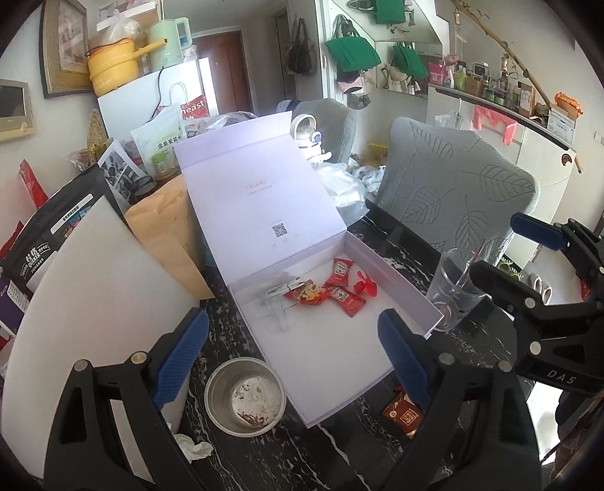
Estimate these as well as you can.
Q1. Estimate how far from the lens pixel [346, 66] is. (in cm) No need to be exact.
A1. 141

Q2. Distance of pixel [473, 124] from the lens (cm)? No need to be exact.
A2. 104

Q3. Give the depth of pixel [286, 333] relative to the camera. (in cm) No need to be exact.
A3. 32

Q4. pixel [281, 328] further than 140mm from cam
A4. yes

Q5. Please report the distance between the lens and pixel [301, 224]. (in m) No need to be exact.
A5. 0.38

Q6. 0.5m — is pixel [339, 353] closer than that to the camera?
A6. yes

